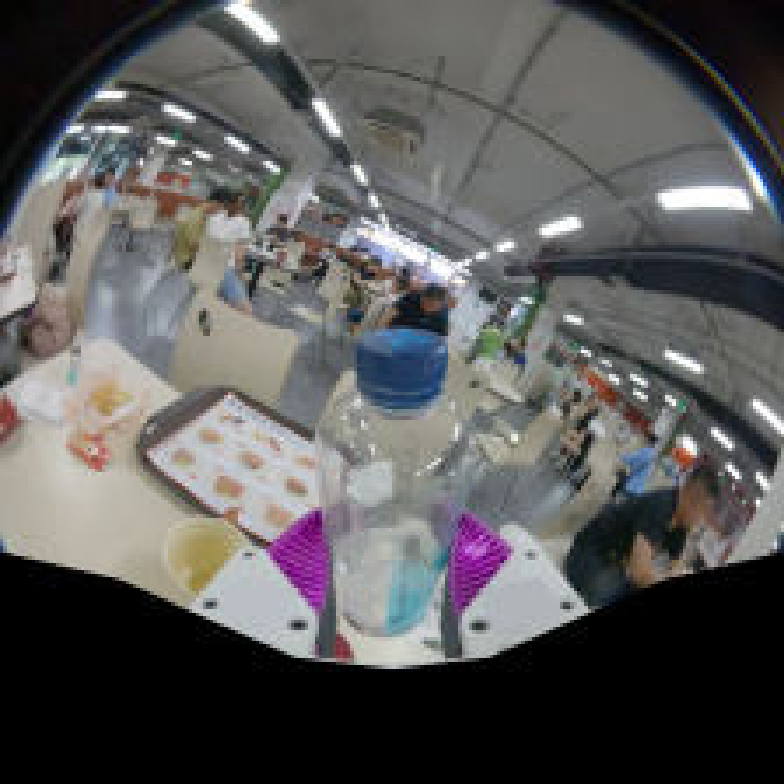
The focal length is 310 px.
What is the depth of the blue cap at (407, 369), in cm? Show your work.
Actual size ≈ 2.5 cm
Edges: (358, 369), (446, 369)
Apparent size = 446 - 358 = 88 px
Distance = focal length * actual size / apparent size = 310 * 2.5 / 88 = 8.8 cm
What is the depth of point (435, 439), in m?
0.09
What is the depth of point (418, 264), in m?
6.92
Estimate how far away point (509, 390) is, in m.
2.31
